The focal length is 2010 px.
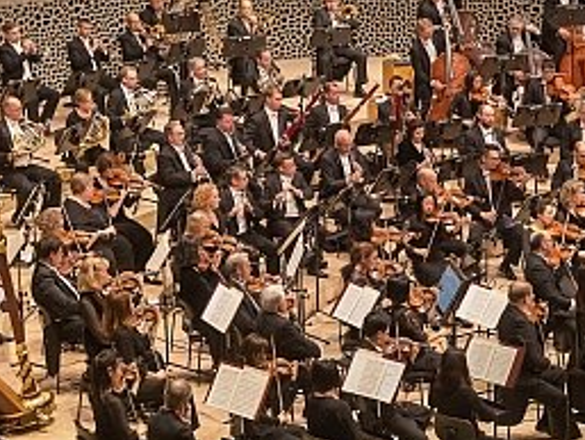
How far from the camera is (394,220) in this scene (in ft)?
55.9

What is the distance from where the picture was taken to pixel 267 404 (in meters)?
12.9

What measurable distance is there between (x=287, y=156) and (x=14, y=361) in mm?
3354

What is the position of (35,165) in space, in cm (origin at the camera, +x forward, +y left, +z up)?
(1807, 230, 49)

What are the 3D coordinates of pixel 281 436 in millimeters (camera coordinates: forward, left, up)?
(12224, 68, -1304)

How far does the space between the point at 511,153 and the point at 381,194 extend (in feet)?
6.31

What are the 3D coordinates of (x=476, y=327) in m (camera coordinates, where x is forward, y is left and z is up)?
(14.10, -1.29, -0.75)

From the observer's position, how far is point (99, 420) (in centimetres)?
1160

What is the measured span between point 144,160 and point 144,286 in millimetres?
3339

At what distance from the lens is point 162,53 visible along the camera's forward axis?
20.8 metres

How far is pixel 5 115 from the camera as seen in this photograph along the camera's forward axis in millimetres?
17599

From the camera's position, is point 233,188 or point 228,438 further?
point 233,188

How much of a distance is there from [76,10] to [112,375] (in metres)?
12.3

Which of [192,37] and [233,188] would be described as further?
[192,37]

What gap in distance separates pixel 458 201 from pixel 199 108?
3960 millimetres

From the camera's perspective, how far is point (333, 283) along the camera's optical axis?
17.2 m

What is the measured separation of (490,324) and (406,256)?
318 cm

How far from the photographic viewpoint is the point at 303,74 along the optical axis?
24105mm

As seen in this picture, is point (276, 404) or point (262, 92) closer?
point (276, 404)

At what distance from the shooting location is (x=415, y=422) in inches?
513

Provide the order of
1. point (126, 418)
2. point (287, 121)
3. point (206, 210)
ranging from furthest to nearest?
point (287, 121) > point (206, 210) > point (126, 418)

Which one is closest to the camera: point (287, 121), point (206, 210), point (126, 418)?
point (126, 418)

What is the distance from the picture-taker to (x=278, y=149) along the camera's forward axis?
17.7 metres
